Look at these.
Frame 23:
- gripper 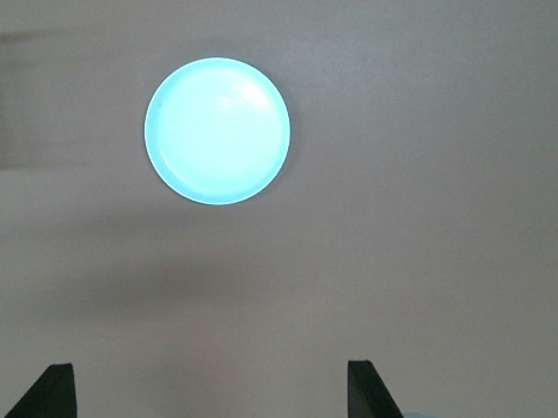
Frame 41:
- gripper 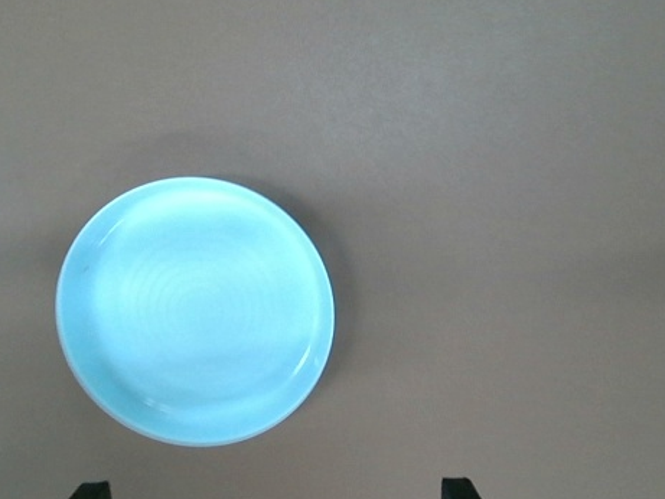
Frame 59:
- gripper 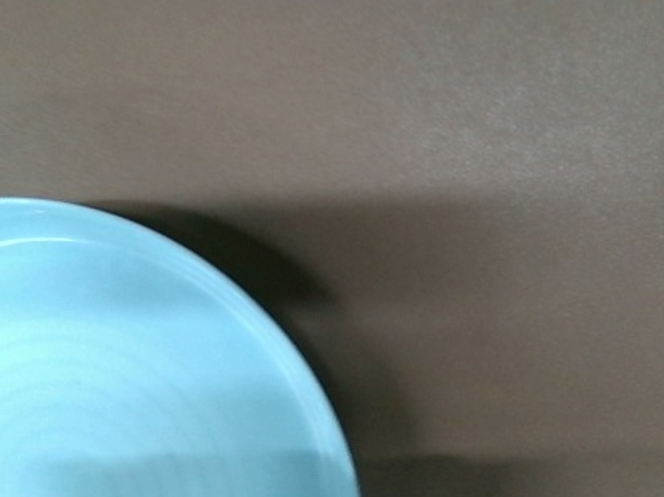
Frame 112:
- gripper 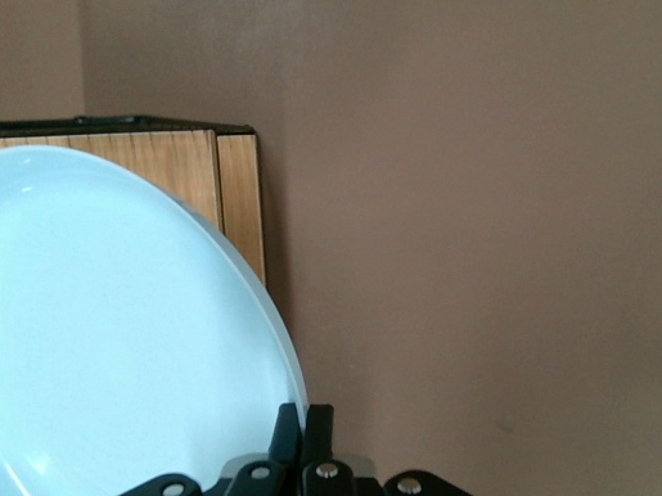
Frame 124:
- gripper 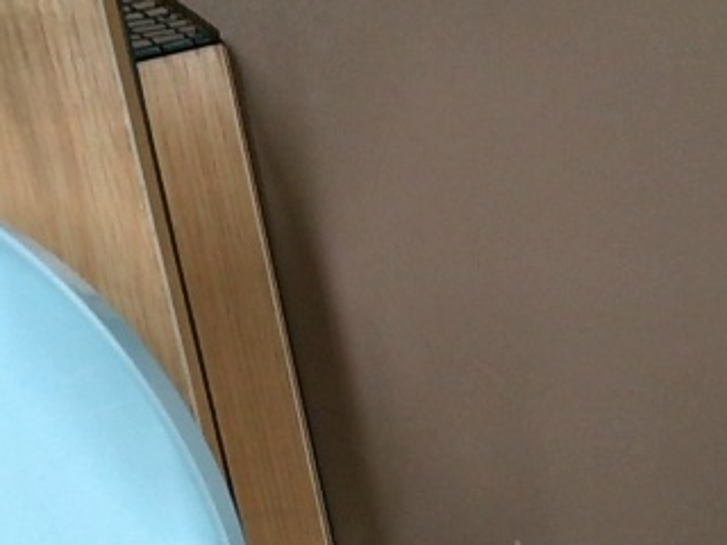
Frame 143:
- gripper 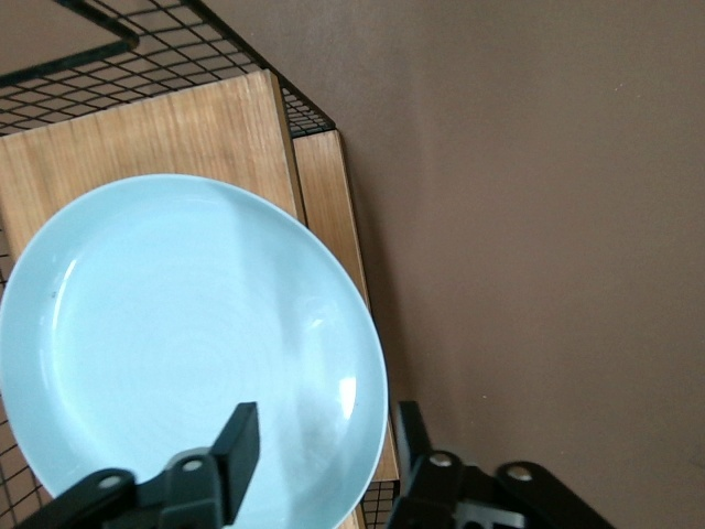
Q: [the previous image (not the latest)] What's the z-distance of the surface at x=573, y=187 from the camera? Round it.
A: 36 centimetres
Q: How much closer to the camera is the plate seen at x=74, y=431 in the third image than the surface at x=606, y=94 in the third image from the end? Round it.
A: 25 centimetres
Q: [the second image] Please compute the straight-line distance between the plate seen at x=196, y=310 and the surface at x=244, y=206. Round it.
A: 8 centimetres
